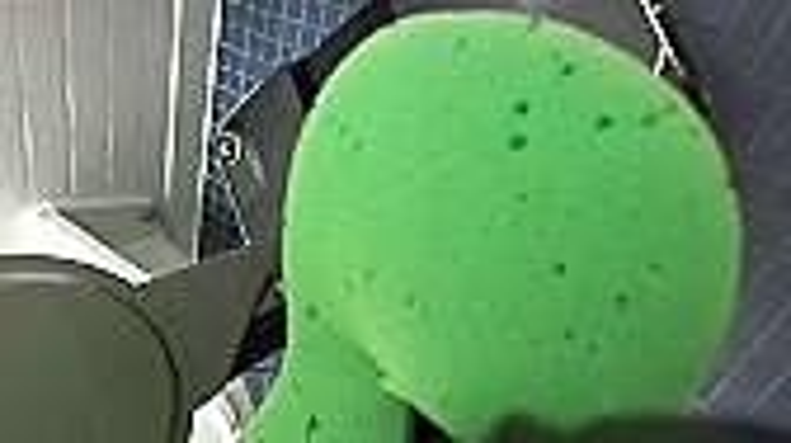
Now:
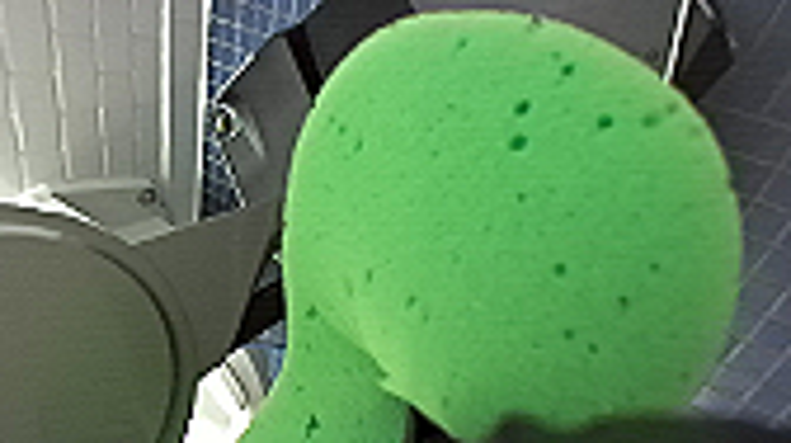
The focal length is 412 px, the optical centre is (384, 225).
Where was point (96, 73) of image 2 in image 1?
[106, 95]
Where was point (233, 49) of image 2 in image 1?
[239, 76]
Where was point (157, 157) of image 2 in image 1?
[161, 177]
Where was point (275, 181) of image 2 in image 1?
[274, 202]
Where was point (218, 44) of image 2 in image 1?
[226, 70]
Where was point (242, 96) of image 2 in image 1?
[246, 125]
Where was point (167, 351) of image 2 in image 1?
[168, 381]
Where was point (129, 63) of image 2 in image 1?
[139, 86]
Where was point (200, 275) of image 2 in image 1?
[200, 308]
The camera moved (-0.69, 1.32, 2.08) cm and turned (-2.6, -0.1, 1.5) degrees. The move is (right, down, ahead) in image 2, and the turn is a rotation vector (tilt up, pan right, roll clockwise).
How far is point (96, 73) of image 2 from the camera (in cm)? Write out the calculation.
Match in image 1: (106, 95)
Lens distortion: small
Without the rotation = (106, 95) rotated by (2.6, 0.1, -1.5) degrees = (99, 82)
Disparity in y = 82 - 73 = 9 px, too small to triangulate
Depth by eye ≈ 100.4 cm
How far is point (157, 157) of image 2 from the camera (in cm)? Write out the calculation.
Match in image 1: (161, 177)
Lens distortion: small
Without the rotation = (161, 177) rotated by (2.6, 0.1, -1.5) degrees = (159, 164)
Disparity in y = 164 - 157 = 7 px, too small to triangulate
Depth by eye ≈ 120.1 cm
